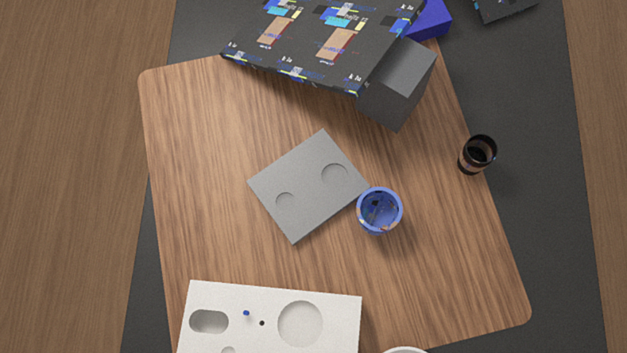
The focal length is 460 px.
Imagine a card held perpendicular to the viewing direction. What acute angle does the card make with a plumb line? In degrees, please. 71
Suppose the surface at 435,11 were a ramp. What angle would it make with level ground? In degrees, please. 0
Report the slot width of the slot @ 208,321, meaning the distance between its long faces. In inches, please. 1.0
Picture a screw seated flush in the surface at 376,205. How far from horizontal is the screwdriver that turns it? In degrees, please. 90
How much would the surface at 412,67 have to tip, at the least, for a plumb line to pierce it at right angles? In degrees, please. 0
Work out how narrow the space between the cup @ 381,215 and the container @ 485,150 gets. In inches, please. 3.8
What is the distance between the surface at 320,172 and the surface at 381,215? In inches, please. 3.7
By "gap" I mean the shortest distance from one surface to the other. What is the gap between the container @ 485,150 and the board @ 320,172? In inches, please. 4.7
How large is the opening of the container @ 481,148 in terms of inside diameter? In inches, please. 1.4
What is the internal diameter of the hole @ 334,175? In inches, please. 1.4
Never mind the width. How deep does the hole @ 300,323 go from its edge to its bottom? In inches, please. 0.3
